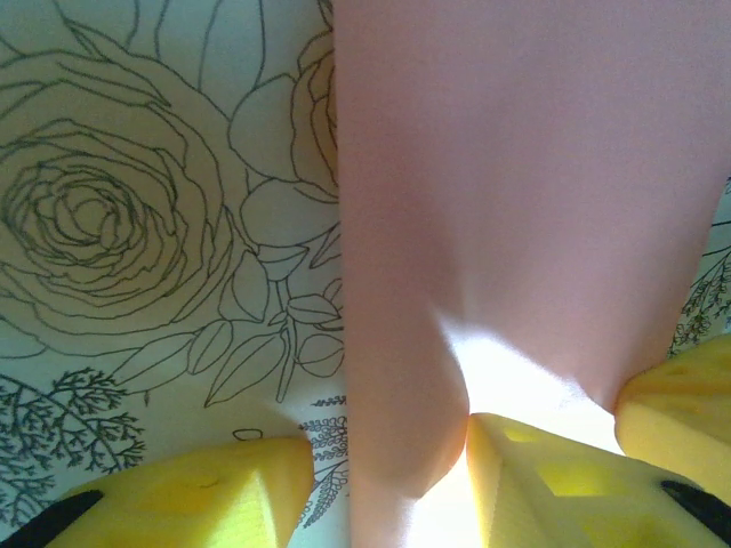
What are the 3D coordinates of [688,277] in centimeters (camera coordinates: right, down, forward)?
(7.7, 0.1, 10.7)

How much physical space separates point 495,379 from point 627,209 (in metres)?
0.045

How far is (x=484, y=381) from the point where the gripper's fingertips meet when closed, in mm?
26

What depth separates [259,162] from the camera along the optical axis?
6.3 cm

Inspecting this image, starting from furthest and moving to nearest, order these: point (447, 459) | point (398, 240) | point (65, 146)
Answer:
1. point (447, 459)
2. point (398, 240)
3. point (65, 146)

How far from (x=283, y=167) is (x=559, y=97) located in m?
0.047

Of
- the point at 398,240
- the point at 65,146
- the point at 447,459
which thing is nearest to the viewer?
the point at 65,146

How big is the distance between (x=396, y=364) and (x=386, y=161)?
0.039 m

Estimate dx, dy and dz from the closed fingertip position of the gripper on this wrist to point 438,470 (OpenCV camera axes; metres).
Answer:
(0.014, 0.012, 0.011)

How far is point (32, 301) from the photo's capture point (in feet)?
0.198

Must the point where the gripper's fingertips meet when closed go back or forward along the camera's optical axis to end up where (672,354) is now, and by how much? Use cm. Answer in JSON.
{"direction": "forward", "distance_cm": 2.5}

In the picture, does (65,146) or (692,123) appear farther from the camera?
(692,123)

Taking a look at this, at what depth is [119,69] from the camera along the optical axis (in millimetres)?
53

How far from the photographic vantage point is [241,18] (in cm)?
5.5

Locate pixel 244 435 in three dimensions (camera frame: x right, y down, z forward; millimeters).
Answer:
(-23, 30, 82)

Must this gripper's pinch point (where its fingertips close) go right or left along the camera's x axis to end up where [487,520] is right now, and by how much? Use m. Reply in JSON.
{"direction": "right", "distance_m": 0.019}

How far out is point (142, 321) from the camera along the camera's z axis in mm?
67

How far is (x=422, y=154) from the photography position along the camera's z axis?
2.74 inches

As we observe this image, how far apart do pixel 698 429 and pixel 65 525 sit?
116 mm

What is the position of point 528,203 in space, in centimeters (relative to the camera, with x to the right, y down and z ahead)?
(2.9, -1.3, 8.1)

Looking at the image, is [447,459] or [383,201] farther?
[447,459]

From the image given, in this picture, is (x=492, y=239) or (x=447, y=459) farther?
(x=447, y=459)

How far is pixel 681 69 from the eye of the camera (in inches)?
3.14

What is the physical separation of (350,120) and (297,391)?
48 millimetres

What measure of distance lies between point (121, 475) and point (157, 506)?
1.1 cm

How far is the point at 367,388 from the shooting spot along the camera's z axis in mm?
87

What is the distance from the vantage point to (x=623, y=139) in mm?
82
